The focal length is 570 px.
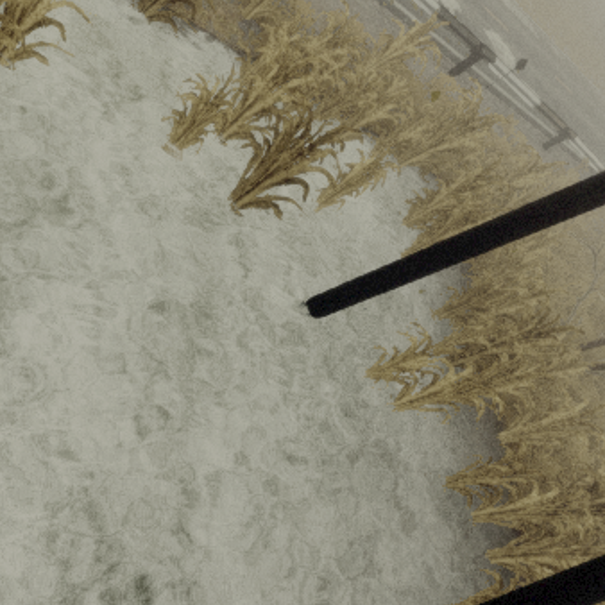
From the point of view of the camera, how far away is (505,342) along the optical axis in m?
8.34

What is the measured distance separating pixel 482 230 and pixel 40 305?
13.5 ft

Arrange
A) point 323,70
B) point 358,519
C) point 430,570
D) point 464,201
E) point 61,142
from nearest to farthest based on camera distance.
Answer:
point 61,142 < point 358,519 < point 430,570 < point 323,70 < point 464,201

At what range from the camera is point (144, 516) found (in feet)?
15.8

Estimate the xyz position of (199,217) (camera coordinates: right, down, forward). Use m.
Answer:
(-1.22, -1.00, 6.57)

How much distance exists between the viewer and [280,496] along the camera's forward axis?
588 centimetres

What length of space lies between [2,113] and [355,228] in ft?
16.8

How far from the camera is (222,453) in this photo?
559cm

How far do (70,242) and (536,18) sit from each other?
1006 inches

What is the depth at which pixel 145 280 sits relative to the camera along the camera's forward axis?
5713 millimetres

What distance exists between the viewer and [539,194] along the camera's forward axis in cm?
1331

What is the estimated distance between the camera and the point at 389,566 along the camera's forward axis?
657 cm

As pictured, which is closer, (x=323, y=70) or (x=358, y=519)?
(x=358, y=519)

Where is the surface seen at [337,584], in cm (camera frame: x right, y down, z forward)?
(32, 285, 597)

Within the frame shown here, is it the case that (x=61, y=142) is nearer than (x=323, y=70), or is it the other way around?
(x=61, y=142)

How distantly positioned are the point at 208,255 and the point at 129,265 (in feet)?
3.47

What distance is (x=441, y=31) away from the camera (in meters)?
13.9

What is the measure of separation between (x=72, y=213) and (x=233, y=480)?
302 cm

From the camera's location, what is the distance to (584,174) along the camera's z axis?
1941cm

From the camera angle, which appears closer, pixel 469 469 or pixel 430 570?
pixel 430 570

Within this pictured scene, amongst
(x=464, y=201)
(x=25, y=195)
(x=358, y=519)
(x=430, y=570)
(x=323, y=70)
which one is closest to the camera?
(x=25, y=195)

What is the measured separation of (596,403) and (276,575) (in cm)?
799

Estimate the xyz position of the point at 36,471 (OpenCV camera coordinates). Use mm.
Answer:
(-2069, 1303, 4335)
